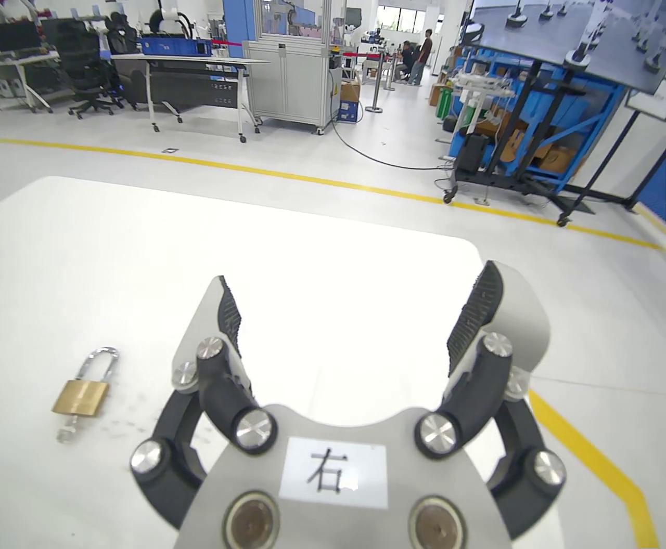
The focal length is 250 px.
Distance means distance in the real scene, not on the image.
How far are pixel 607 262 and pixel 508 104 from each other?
5.914 ft

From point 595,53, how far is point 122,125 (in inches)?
175.10

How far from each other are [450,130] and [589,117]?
6.673 feet

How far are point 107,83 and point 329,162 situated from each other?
11.138 feet

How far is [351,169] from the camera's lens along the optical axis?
8.094 feet

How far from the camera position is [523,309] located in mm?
82

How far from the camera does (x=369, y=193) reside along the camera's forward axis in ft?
7.002

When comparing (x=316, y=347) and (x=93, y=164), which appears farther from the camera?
(x=93, y=164)

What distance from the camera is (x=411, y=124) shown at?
154.08 inches

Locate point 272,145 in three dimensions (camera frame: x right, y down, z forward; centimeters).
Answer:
(-75.5, -128.4, 271.1)

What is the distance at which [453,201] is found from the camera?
2.119 m

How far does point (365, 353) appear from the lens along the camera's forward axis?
1.011ft

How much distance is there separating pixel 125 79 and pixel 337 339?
4.535m

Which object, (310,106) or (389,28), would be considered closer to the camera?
(310,106)

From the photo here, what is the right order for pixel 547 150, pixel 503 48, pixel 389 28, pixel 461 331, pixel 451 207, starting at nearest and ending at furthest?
pixel 461 331 < pixel 503 48 < pixel 451 207 < pixel 547 150 < pixel 389 28

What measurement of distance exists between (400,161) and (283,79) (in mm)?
1680

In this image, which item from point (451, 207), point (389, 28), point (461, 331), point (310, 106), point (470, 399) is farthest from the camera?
point (389, 28)

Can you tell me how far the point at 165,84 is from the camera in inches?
103.87

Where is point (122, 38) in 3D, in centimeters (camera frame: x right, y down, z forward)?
(-276.5, -280.2, 273.8)

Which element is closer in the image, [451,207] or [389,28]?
[451,207]

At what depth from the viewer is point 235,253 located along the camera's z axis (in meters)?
0.403

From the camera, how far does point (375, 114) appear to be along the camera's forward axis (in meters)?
4.168

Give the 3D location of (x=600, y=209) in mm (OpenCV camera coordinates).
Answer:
(2438, -501, 2280)
